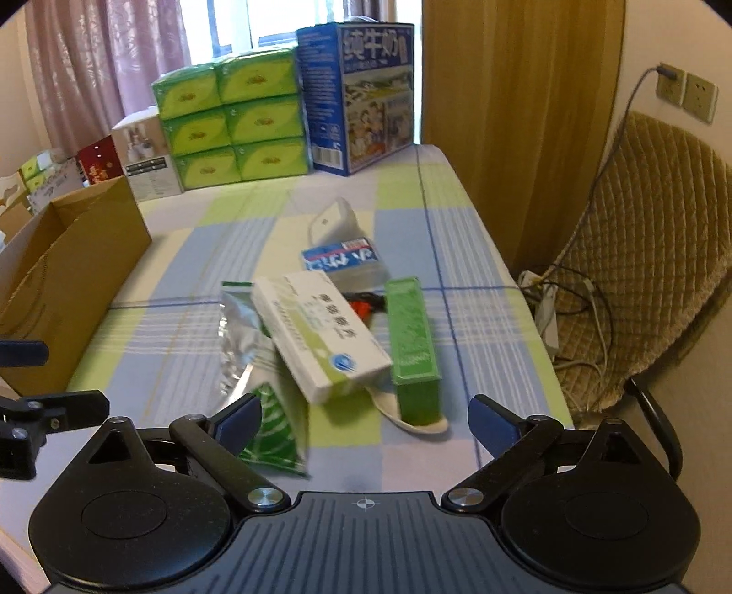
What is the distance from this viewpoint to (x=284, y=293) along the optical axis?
28.2cm

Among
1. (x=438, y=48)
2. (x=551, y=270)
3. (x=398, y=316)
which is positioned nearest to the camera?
(x=398, y=316)

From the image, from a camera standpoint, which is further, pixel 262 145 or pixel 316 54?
pixel 262 145

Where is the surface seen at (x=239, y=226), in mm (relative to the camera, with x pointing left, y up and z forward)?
(188, 134, 479)

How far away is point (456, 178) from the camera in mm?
553

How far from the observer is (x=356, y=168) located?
0.57m

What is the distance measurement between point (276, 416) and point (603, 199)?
0.80m

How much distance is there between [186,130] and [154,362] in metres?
0.44

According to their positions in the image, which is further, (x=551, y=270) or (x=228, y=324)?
(x=551, y=270)

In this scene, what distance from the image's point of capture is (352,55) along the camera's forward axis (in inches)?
16.70

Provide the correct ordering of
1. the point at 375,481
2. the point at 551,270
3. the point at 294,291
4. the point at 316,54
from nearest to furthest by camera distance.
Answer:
the point at 375,481
the point at 294,291
the point at 316,54
the point at 551,270

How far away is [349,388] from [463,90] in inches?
25.68

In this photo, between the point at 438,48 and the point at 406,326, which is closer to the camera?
the point at 406,326

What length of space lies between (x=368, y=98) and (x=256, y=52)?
0.21 meters

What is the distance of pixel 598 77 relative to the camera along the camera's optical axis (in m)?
0.51

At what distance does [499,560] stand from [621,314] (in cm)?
77.1

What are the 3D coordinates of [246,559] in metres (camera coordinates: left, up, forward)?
(0.018, -0.038, 0.041)

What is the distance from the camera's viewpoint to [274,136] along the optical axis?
0.52m

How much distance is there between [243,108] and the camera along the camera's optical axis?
1.560 feet

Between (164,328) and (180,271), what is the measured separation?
106 mm

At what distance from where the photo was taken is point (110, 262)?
14.76 inches

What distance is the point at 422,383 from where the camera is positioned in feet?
0.72

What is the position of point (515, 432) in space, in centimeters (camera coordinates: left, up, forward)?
(-4.5, -3.5, 9.0)
